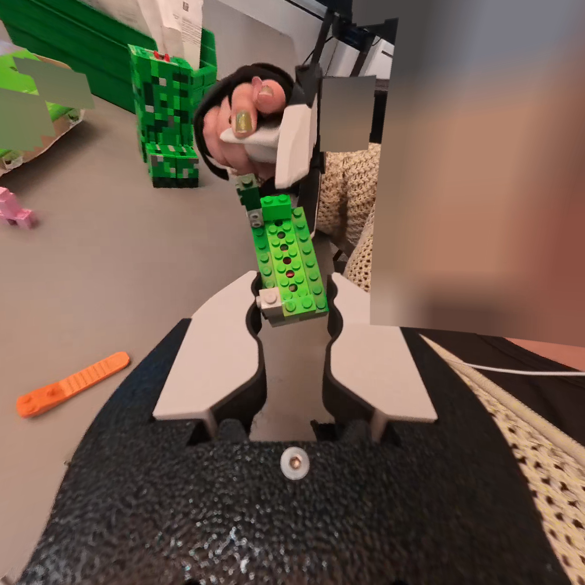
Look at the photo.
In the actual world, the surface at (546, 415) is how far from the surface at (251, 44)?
139.2cm
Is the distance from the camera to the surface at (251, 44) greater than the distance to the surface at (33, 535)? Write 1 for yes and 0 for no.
1
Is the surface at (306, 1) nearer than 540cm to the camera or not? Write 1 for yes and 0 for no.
1
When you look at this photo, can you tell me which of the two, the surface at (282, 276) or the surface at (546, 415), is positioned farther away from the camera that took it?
the surface at (546, 415)
